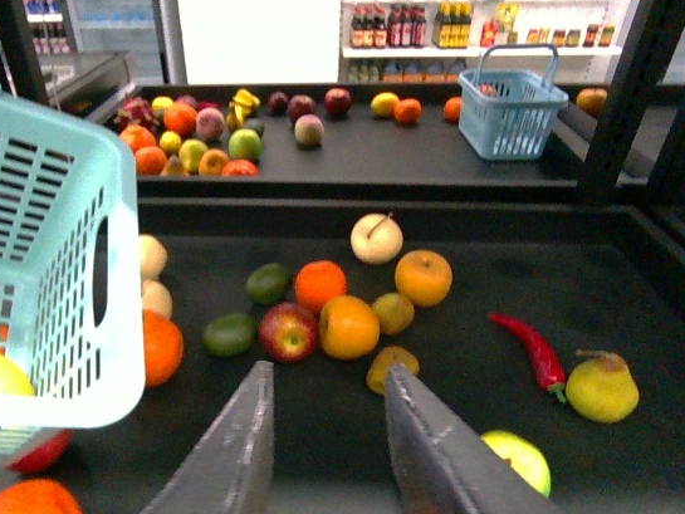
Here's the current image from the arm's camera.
Question: Grasp planning: width of the red apple at (287, 332) in centimetres? Digits only.
Answer: 7.8

Question: What's the distance from my viewpoint to the small blue basket in centimetres? Digits only.
Answer: 115.3

Question: the red chilli or the green-yellow apple at (523, 458) nearer to camera
Answer: green-yellow apple

